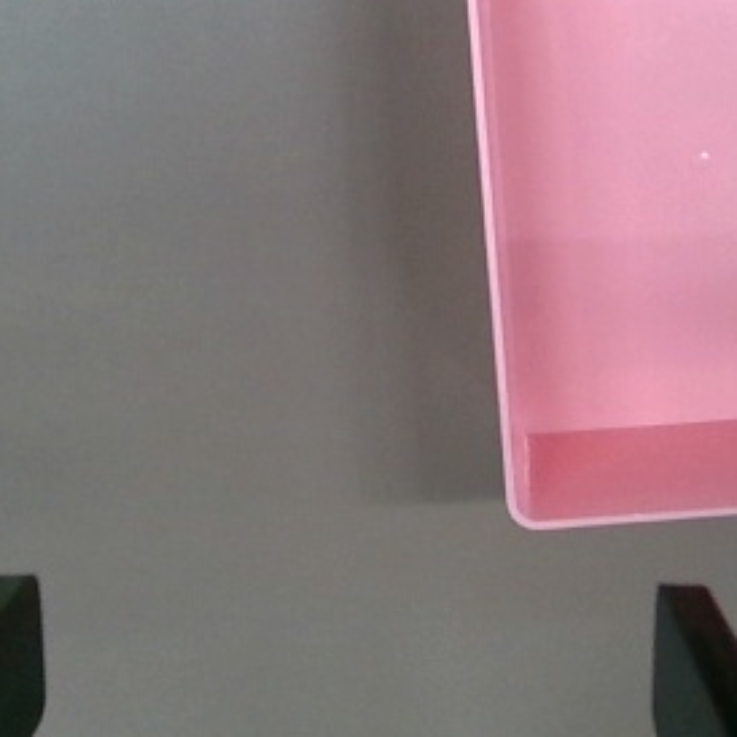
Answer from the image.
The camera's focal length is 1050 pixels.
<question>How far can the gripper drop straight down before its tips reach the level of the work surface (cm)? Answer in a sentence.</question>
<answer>I'd estimate 41.5 cm.</answer>
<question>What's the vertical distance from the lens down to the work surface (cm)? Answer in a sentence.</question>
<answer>The camera is at 56.7 cm.</answer>
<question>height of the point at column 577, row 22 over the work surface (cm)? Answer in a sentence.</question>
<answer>Its height is 0.0 cm.</answer>
